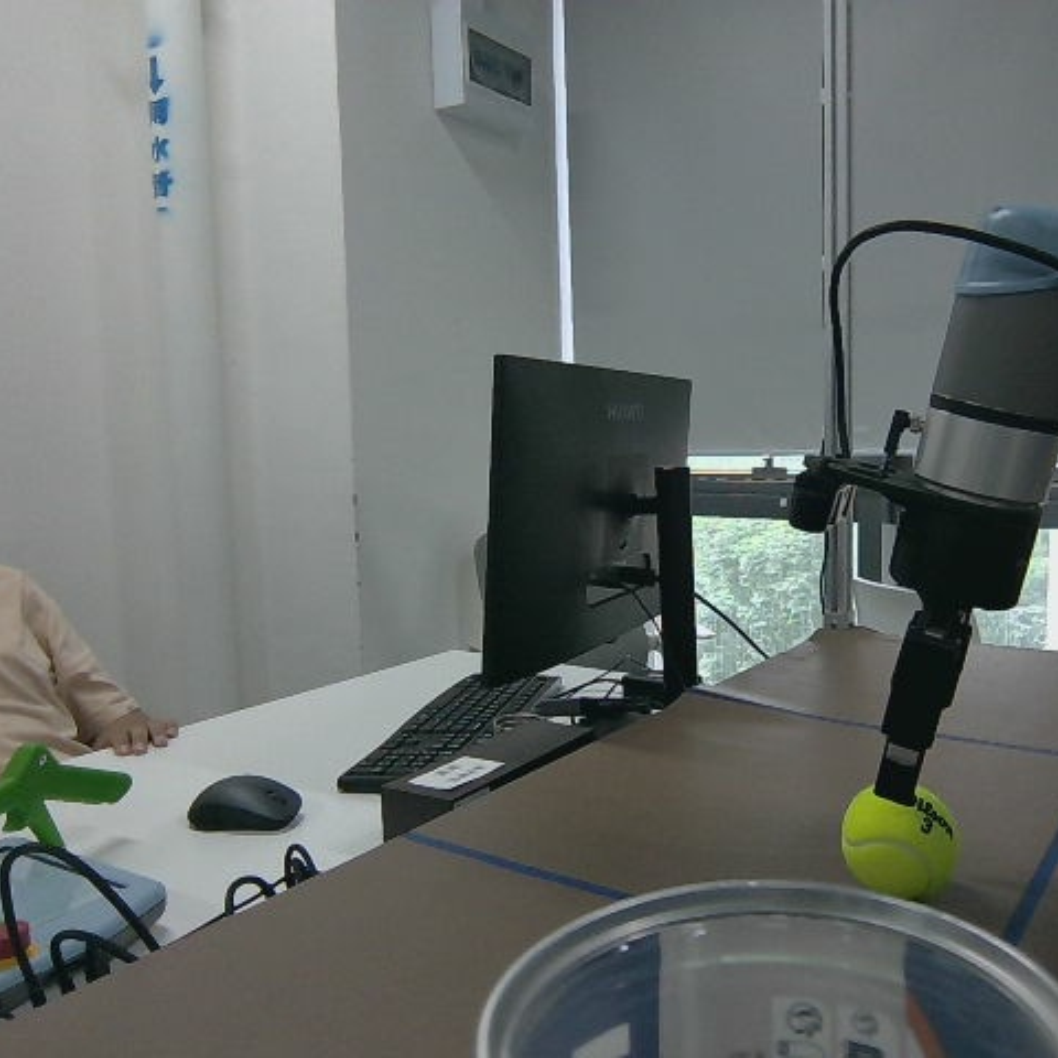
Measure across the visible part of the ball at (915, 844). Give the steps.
Actual size ≈ 6.7 cm
Opposite edges: (843, 844), (959, 844)
Size in the image = 959 - 843 = 116 px
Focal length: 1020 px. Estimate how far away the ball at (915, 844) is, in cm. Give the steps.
Depth = focal length × actual size / size in the image = 1020 × 6.7 / 116 = 58.9 cm
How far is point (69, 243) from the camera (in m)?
2.31
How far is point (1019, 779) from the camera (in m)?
0.81
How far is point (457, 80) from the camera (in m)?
2.39
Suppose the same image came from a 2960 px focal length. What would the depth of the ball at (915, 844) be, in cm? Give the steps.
Depth = focal length × actual size / size in the image = 2960 × 6.7 / 116 = 171.0 cm
